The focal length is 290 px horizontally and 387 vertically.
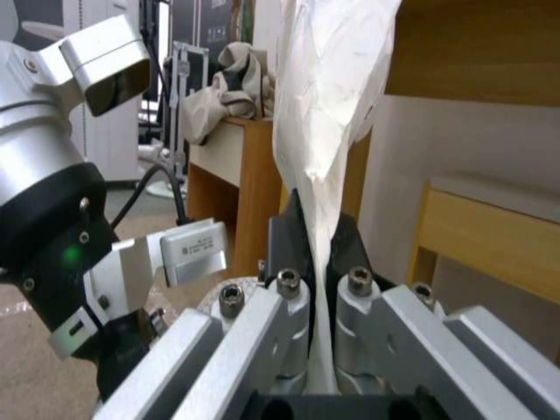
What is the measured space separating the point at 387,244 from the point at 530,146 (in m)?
0.49

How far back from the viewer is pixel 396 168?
1085 mm

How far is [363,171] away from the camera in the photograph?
40.17 inches

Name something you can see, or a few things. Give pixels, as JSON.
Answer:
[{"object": "tissue", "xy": [327, 87]}]

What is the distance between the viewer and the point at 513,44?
0.74 meters

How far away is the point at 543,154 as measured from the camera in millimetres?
775

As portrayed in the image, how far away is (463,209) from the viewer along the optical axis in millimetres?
684

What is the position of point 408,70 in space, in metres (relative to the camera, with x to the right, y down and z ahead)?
(0.421, -0.346, 0.933)

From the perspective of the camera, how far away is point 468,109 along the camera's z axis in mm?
898

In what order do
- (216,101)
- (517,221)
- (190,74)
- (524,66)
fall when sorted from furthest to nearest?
(190,74), (216,101), (524,66), (517,221)

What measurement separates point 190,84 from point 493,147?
6.137 feet

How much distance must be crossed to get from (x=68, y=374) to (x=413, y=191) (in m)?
1.09

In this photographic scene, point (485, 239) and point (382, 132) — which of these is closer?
point (485, 239)

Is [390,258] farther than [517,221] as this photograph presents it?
Yes

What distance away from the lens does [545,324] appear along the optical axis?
0.80m

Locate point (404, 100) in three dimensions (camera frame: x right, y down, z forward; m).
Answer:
(0.455, -0.303, 1.041)

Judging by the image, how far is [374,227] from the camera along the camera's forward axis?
1.16m

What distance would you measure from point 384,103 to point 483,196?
1.726 ft
